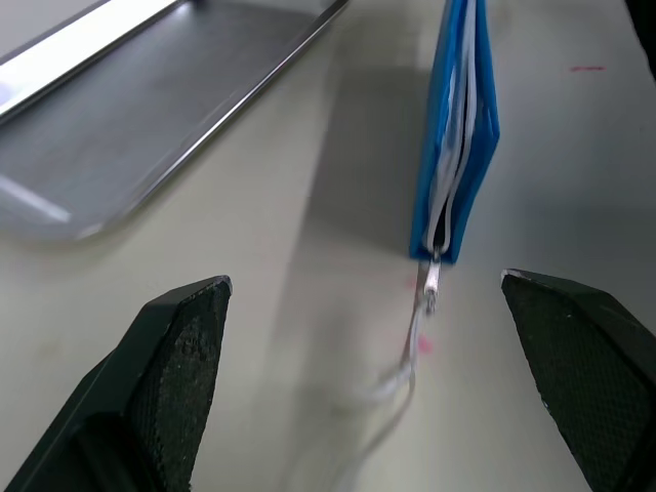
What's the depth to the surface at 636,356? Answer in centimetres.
6.1 cm
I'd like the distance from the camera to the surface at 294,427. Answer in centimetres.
14.9 cm
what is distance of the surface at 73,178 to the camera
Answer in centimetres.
24.9 cm
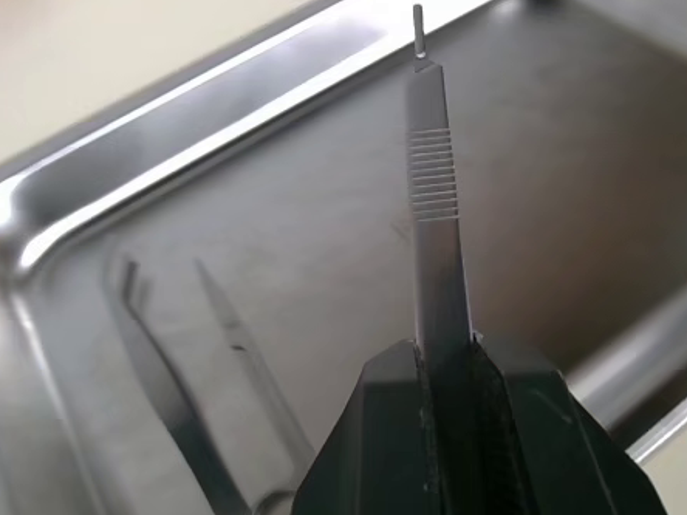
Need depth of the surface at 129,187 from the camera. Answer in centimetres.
24.7 cm
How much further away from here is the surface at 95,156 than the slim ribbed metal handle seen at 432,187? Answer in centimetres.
12.8 cm
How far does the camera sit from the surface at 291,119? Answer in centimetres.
26.5 cm
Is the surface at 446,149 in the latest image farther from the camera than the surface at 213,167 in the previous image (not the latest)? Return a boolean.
False
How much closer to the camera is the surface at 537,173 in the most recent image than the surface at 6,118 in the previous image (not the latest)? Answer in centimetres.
7.0 cm
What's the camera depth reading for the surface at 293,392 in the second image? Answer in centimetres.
18.9 cm
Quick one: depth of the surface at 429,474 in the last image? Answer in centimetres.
6.2 cm
